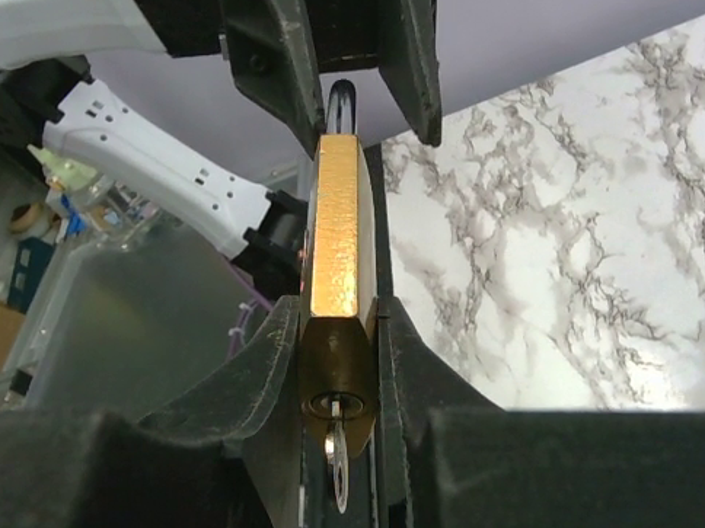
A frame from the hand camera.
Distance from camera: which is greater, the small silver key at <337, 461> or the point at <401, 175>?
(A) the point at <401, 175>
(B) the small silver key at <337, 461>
A
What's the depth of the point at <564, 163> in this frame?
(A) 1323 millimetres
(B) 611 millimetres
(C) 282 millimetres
B
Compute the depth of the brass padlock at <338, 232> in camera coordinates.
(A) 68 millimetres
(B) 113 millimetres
B
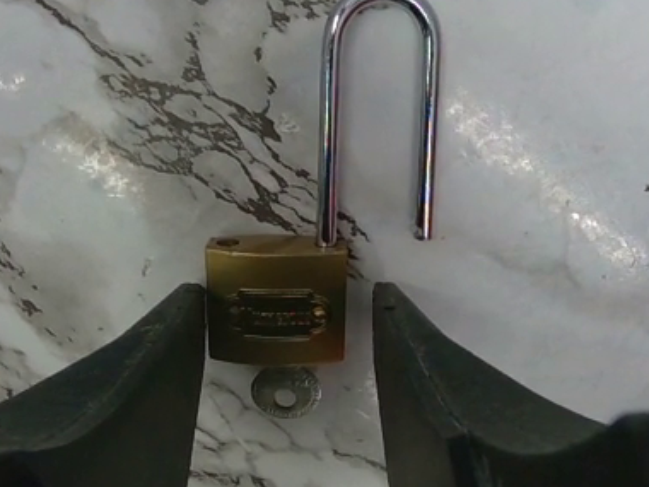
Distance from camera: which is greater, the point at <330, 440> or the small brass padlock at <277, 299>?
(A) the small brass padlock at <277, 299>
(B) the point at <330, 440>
B
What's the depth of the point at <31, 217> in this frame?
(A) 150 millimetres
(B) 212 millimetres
A
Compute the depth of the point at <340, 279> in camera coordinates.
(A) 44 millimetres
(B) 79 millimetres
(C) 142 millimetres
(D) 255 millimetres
C
